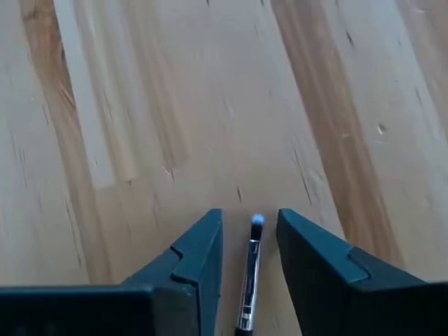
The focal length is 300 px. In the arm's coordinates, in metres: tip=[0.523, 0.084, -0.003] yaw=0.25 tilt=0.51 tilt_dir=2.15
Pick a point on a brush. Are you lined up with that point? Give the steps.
Brush: pixel (250, 271)
Going straight down, the gripper lands at: (256, 220)
Gap right in the image ≈ -0.002 m
Gap up in the image ≈ -0.017 m
Image right, in the arm's axes = (cos(yaw), sin(yaw)) = (cos(0.25), sin(0.25)) = (0.969, 0.247)
Image up, in the arm's axes = (-sin(yaw), cos(yaw)) = (-0.247, 0.969)
Move = gap right × image right + gap up × image up = -0.002 × (0.969, 0.247) + (-0.017) × (-0.247, 0.969) = (0.002, -0.017) m
New position = tip + move = (0.523, 0.084) + (0.002, -0.017) = (0.525, 0.067) m
Length of the move = √(0.002² + (-0.017)²) = 0.017 m
Lined up (within 0.02 m)? 0.017 < 0.02, so yes
